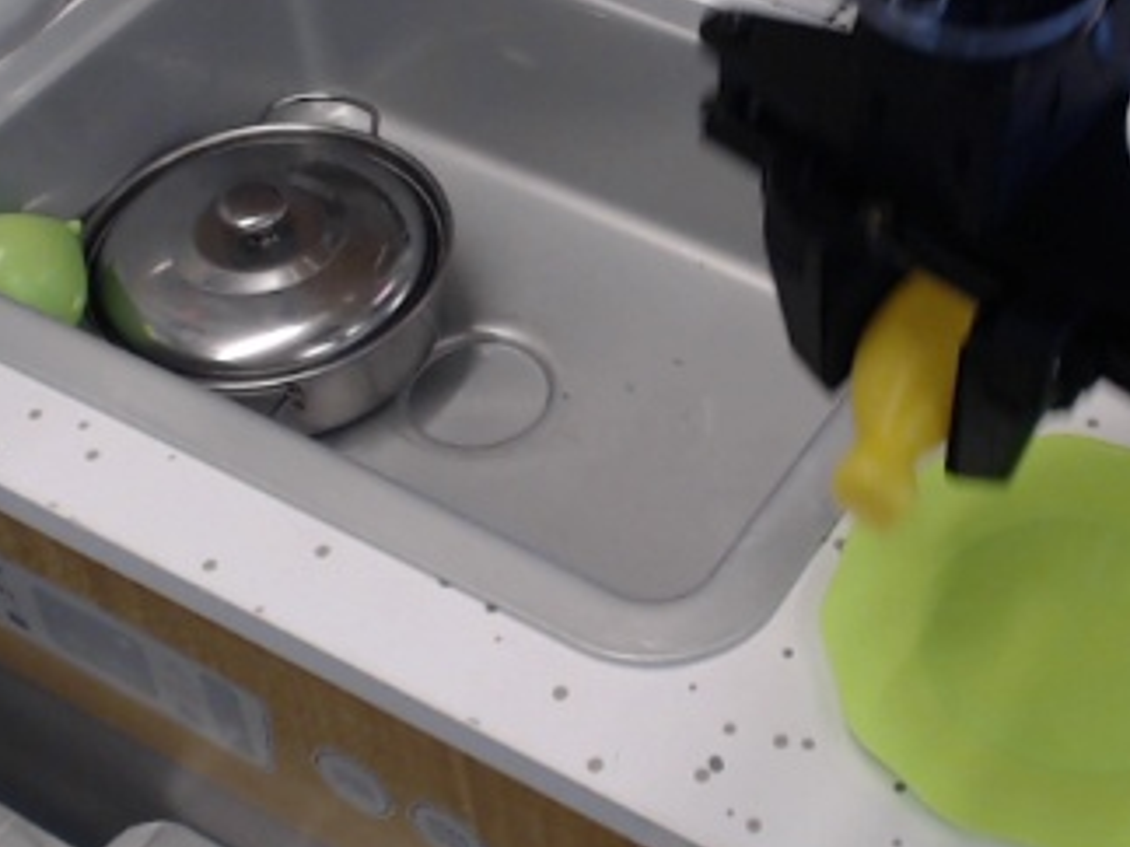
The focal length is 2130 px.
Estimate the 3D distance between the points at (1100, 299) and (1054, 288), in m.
0.008
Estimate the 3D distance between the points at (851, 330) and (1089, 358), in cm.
6.0
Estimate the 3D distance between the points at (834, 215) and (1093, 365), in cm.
5.0
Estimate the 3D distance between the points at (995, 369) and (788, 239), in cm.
4.3
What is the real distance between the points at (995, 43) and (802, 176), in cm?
7.0
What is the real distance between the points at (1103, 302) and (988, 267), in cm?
2.0
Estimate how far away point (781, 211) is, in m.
0.362
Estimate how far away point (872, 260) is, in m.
0.385
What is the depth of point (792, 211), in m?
0.360
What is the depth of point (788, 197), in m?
0.359
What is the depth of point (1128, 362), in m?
0.342
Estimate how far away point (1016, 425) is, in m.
0.358
